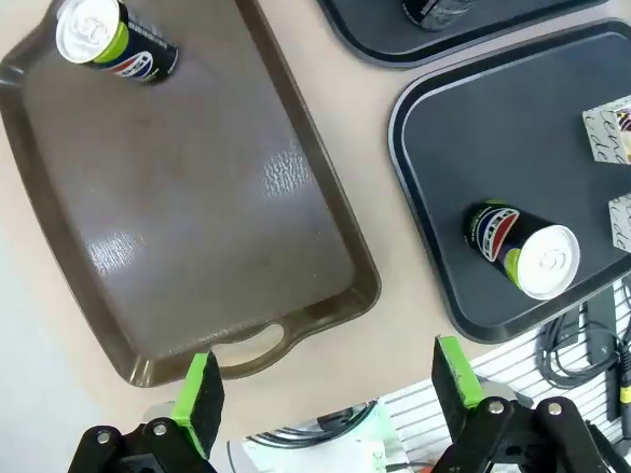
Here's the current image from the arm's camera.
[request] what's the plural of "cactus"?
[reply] cacti or cactuses
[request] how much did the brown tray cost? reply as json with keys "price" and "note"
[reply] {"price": null, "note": "can't tell from the photo"}
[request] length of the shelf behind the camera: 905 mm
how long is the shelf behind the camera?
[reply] 905 mm
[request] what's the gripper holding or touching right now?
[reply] it doesn't seem to be holding anything, the jaws are open and empty.
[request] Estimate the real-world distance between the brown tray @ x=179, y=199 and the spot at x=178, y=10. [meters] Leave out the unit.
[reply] 0.178
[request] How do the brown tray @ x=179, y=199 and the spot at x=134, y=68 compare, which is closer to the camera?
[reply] spot at x=134, y=68
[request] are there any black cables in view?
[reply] yes, there are some black cables near the bottom of the photo.
